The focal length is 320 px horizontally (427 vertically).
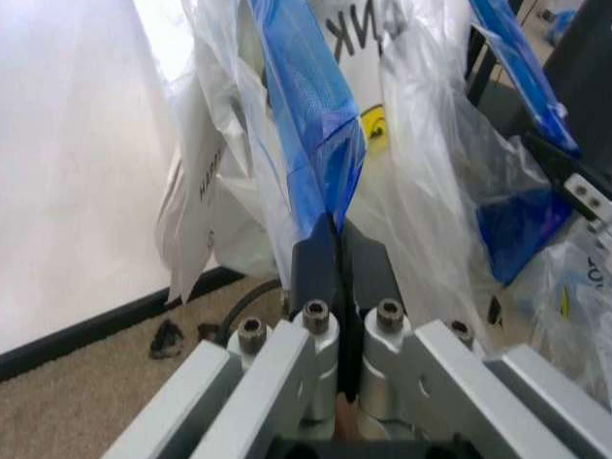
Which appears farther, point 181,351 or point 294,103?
point 181,351

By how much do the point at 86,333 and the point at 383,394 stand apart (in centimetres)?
62.2

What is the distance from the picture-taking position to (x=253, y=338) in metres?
0.086

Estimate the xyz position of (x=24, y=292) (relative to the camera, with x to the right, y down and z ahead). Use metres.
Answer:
(-0.400, 0.067, 0.444)

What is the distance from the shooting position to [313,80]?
137 mm

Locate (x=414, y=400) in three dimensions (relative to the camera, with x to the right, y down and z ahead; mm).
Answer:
(28, 33, 80)

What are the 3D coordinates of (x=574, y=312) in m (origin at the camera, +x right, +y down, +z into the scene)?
(0.606, 0.141, 0.708)

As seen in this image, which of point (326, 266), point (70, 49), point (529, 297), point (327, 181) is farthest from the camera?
point (529, 297)

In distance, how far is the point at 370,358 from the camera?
0.292 ft

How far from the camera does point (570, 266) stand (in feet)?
2.564

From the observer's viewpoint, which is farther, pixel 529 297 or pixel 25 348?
pixel 529 297

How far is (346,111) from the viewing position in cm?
13.1

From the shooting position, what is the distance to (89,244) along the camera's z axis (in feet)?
1.497

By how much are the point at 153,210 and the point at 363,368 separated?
0.461m

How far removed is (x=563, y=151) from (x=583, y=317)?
2.166 feet

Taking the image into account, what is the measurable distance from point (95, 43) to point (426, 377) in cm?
39.2

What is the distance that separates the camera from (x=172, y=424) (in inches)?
2.42

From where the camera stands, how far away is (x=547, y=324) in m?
0.701

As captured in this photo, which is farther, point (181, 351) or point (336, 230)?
point (181, 351)

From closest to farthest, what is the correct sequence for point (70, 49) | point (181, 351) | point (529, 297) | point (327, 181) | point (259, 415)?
point (259, 415) → point (327, 181) → point (70, 49) → point (181, 351) → point (529, 297)

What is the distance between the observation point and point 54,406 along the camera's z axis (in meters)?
0.512

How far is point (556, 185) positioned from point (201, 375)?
10.25 inches
